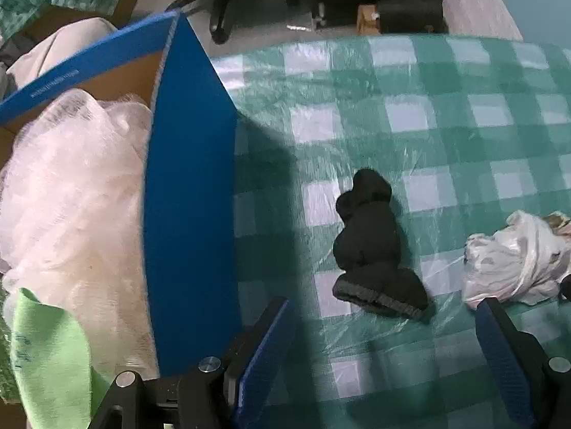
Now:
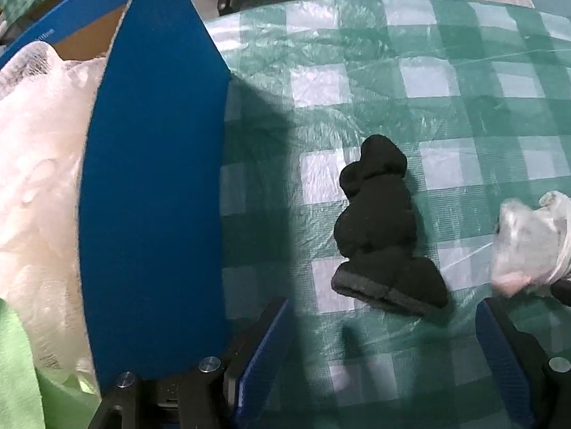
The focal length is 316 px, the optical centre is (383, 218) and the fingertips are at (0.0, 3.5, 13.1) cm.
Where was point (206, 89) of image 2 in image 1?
[219, 129]
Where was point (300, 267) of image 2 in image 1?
[305, 279]
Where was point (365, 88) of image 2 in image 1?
[355, 124]
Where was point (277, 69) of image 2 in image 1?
[278, 108]
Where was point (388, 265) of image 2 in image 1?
[378, 275]
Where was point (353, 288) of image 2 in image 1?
[350, 294]
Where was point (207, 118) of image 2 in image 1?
[220, 154]
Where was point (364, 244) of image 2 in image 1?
[359, 259]
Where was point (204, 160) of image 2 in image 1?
[219, 190]
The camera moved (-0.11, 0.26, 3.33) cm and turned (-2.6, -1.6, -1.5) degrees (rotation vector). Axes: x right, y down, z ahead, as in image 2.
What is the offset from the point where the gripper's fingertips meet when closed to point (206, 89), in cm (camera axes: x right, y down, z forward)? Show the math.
Same point in image 1: (219, 129)
Lens distortion: too large to triangulate
Depth ≈ 14.0 cm
Right of the camera ≈ -9.5 cm
Down from the camera ≈ -6.9 cm
From the fingertips = (right, down, depth) − fingertips = (-9.5, -6.9, 14.0) − (0.0, 3.5, 13.1) = (-9.5, -10.4, 0.9) cm
Between the fingers? no
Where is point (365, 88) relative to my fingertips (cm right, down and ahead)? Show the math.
Same point in image 1: (355, 124)
Lens distortion: too large to triangulate
Depth ≈ 18.1 cm
Right of the camera ≈ -1.1 cm
Down from the camera ≈ -7.9 cm
From the fingertips = (right, down, depth) − fingertips = (-1.1, -7.9, 18.1) − (0.0, 3.5, 13.1) = (-1.1, -11.4, 5.0) cm
Between the fingers? no
